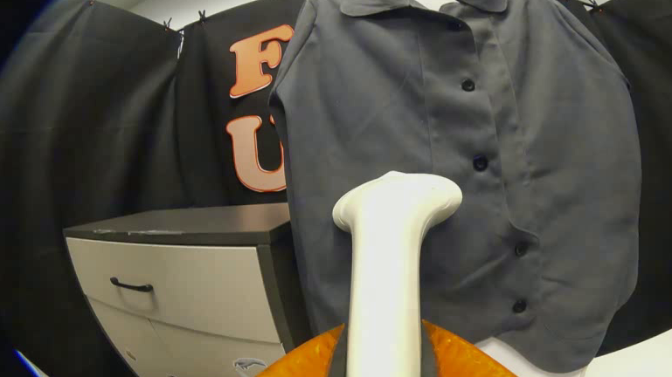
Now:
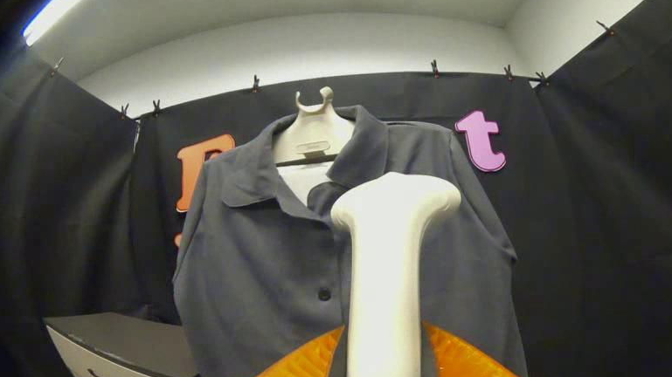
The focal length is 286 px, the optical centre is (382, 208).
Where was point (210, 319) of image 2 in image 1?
[321, 123]
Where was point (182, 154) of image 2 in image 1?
[235, 47]
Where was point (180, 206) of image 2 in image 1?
[235, 92]
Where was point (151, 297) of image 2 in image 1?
[196, 195]
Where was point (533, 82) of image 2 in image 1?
[587, 6]
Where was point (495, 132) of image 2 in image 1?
hidden
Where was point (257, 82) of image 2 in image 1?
out of view
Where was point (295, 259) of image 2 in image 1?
[435, 54]
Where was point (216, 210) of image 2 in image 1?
[333, 21]
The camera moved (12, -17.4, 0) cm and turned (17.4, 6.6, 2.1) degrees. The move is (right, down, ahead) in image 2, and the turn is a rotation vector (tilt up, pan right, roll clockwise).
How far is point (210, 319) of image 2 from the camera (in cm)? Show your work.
Same point in image 1: (321, 123)
Lens distortion: too large to triangulate
Depth by eye ~ 29.0 cm
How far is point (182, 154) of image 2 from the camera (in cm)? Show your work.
Same point in image 1: (235, 47)
Lens distortion: too large to triangulate
Depth by eye ~ 97.6 cm
